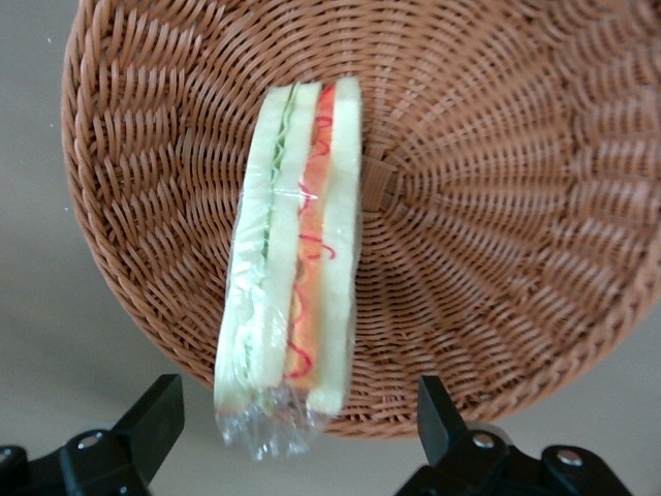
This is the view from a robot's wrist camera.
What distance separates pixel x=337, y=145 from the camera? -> 16.6 centimeters
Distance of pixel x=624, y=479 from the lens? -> 30.3 centimeters
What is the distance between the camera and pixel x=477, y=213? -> 22.3 centimeters
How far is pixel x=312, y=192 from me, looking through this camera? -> 16.0 centimeters
